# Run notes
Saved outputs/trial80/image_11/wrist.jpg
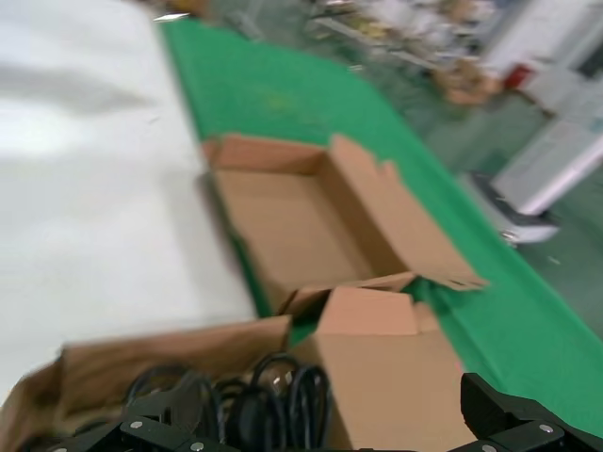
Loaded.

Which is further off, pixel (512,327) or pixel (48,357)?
pixel (512,327)
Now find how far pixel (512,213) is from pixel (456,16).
~323cm
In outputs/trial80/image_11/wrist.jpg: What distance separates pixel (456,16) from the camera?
~430cm
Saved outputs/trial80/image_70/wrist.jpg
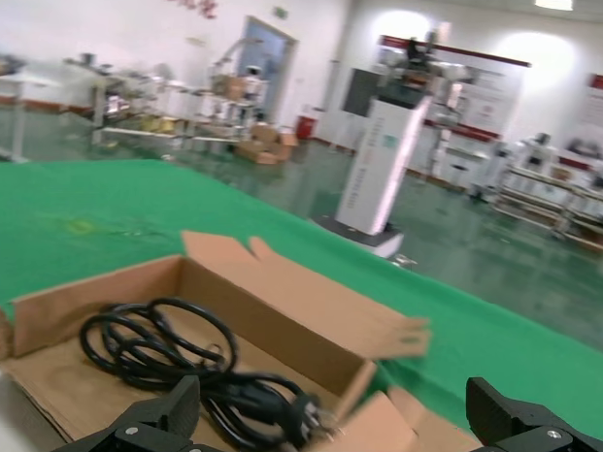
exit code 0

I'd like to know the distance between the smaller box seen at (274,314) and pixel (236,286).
~5cm
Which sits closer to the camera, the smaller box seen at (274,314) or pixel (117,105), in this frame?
the smaller box seen at (274,314)
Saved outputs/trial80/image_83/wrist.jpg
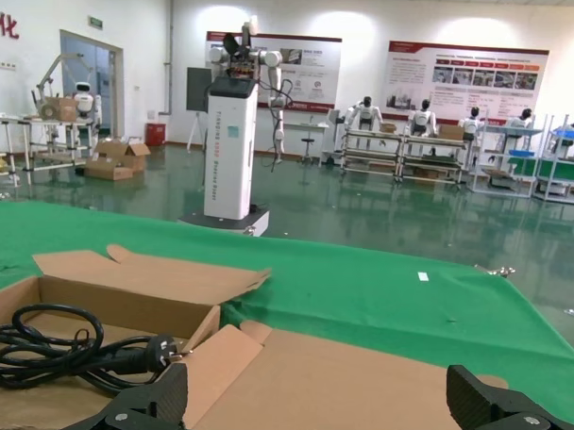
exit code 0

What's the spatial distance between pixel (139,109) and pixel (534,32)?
~651cm
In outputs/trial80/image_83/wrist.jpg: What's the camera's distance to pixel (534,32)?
~569cm
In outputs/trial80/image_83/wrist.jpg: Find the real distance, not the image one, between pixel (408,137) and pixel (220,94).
~400cm
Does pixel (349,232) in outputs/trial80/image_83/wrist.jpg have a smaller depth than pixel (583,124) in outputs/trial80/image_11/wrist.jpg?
no
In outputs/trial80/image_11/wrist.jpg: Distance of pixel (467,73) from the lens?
~463cm
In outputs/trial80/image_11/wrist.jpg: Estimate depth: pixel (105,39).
~62cm
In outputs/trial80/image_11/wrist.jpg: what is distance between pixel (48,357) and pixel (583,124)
~246cm
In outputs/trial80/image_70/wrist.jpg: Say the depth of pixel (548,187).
~524cm
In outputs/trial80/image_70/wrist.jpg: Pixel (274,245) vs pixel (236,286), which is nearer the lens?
pixel (236,286)
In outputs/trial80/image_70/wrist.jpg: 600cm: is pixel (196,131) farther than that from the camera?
no
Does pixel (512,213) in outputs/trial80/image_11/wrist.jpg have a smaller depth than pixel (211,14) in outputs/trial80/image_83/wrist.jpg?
yes
